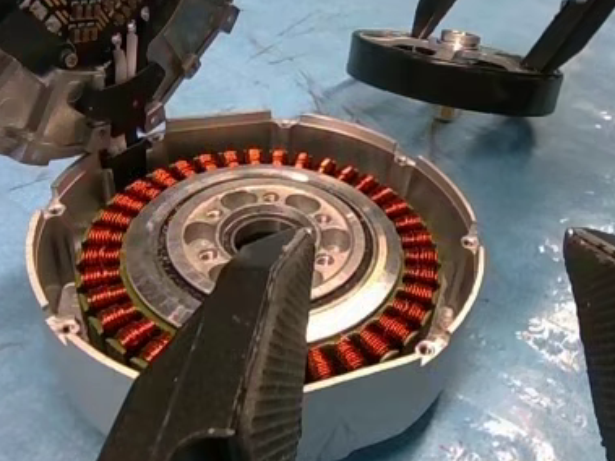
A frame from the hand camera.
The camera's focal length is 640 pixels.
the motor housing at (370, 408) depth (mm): 118
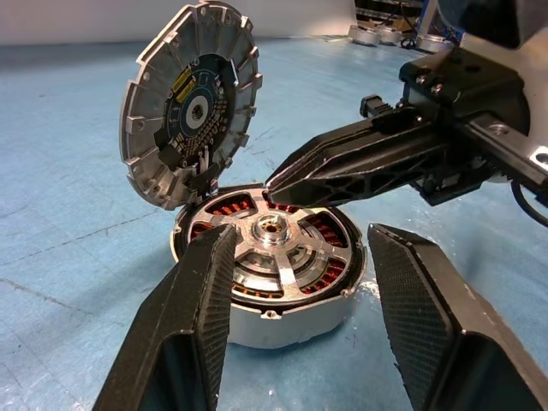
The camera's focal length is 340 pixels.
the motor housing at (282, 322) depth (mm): 132
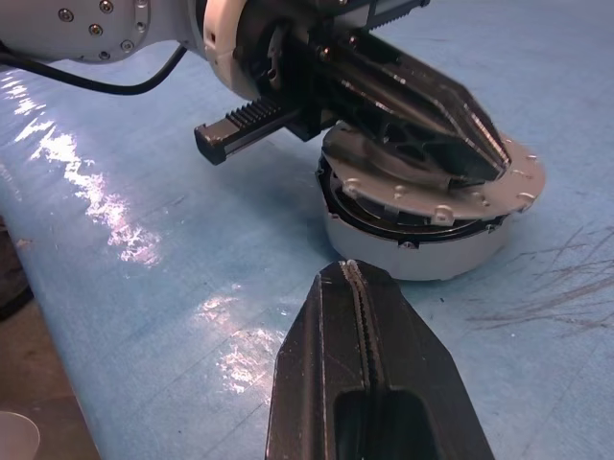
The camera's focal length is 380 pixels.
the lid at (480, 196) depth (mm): 147
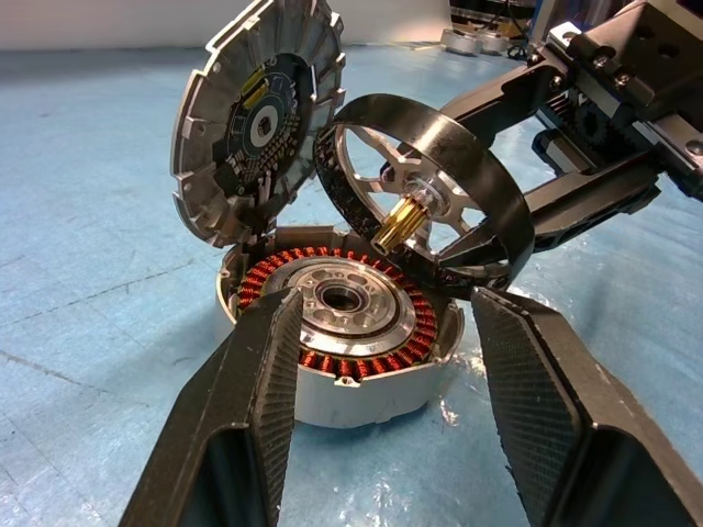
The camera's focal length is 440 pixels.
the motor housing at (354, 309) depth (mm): 167
